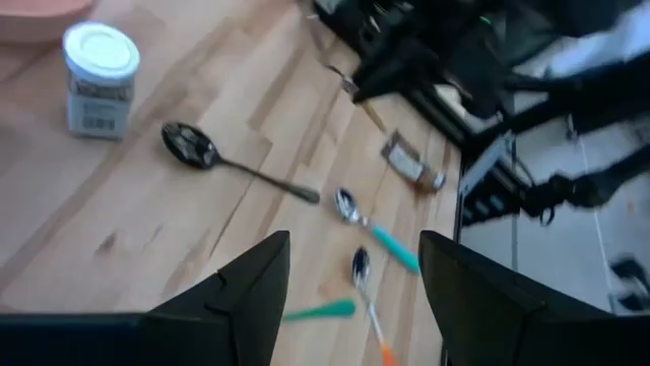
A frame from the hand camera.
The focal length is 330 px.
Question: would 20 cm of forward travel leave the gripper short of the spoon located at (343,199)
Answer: Yes.

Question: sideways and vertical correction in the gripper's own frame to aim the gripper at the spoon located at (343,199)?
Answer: 1.0 cm to the right and 11.5 cm down.

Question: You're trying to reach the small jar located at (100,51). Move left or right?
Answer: Left.

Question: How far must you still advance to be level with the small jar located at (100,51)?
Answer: About 15.2 cm.

